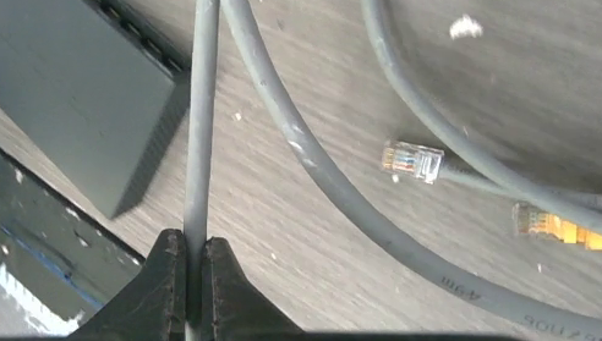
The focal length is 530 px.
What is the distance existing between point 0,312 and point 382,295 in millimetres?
355

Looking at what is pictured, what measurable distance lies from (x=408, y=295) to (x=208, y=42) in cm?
15.7

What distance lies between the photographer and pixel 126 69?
240mm

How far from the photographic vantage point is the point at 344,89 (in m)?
0.223

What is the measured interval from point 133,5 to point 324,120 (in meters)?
0.114

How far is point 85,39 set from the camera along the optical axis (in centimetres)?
24.6

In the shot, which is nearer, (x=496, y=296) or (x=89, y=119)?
(x=496, y=296)

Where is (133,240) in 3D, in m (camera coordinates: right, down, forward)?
(-0.103, 0.043, 0.315)

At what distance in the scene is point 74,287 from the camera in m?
0.357

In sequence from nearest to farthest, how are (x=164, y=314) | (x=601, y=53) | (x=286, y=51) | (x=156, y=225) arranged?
1. (x=164, y=314)
2. (x=601, y=53)
3. (x=286, y=51)
4. (x=156, y=225)

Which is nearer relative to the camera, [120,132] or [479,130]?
[479,130]

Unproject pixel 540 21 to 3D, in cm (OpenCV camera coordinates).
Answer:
(7.6, -4.8, 18.7)

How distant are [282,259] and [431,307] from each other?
72 millimetres

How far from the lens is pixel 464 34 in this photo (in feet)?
0.648

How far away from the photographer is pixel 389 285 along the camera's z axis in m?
0.244

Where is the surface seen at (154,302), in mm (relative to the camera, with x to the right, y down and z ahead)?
(-25, 23, 87)

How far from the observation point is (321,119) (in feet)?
0.763

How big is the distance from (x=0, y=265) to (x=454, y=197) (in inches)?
14.11

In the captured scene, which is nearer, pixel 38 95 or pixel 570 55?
pixel 570 55

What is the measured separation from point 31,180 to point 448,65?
282mm

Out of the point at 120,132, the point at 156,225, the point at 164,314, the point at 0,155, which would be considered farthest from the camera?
the point at 0,155

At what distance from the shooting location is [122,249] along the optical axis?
1.055ft

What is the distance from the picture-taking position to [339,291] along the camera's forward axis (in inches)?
10.14
